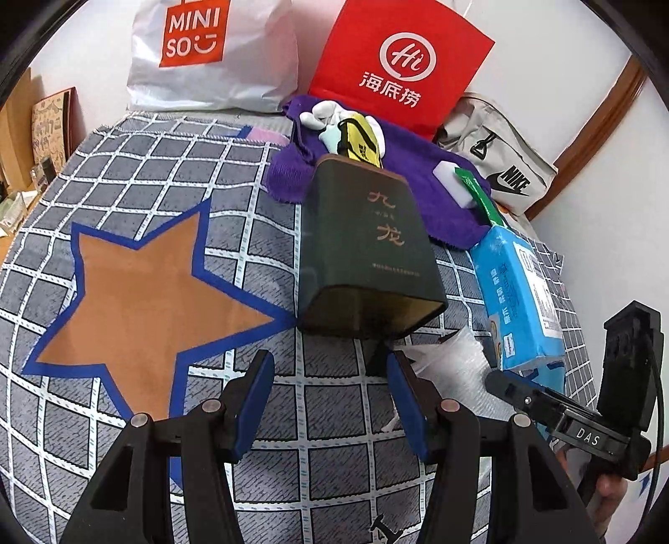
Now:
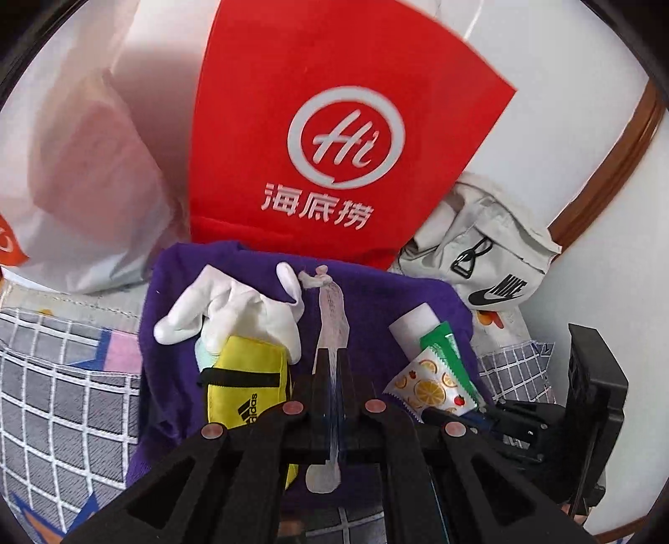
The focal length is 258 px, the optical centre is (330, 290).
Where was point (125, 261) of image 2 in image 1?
[272, 93]
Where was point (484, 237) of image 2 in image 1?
[491, 133]
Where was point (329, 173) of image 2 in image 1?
[398, 71]
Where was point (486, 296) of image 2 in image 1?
[499, 180]
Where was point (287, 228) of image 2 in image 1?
[371, 99]
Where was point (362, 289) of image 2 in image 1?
[414, 146]
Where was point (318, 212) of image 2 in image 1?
[390, 92]
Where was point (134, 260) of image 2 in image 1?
[277, 95]
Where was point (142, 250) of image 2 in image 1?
[282, 92]
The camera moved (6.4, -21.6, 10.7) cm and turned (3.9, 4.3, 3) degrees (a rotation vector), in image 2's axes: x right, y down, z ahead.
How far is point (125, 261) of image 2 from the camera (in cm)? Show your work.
Match in image 1: (272, 93)
Lens distortion: too large to triangulate
Depth by eye ≈ 16.7 cm
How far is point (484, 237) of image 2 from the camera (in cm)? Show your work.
Match in image 1: (491, 133)
Lens distortion: too large to triangulate
Depth by eye ≈ 27.7 cm
